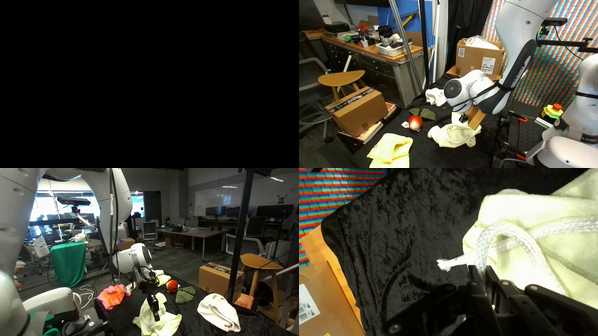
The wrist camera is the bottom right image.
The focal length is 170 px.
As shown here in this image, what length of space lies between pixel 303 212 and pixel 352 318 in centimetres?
69.7

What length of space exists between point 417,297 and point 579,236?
0.295 metres

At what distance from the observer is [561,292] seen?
16.1 centimetres

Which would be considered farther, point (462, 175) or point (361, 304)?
point (361, 304)

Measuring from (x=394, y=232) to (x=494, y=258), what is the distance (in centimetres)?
21.7

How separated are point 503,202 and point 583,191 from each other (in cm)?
6.9

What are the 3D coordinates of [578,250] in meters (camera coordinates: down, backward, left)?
(-0.002, -0.155, -0.117)

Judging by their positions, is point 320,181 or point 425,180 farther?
point 320,181

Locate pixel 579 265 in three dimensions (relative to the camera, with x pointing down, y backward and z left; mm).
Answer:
(12, -156, -118)

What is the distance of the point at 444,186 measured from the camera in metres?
0.245

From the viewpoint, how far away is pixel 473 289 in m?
0.119

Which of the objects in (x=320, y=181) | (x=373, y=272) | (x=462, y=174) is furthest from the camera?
(x=320, y=181)

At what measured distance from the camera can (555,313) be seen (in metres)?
0.105

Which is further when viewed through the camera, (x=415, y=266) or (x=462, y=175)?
(x=415, y=266)

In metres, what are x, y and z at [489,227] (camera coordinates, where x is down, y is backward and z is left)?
(-0.025, -0.162, -0.038)

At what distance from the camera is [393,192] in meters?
0.304

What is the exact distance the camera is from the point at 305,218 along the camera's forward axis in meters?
0.906

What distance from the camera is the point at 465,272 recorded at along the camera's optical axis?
0.271m

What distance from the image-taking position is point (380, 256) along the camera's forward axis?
0.387 metres

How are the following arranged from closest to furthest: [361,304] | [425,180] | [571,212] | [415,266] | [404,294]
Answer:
[571,212] → [425,180] → [415,266] → [404,294] → [361,304]

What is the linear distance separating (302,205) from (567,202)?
3.858 ft

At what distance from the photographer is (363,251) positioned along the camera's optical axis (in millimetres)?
423

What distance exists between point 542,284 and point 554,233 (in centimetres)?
5.1
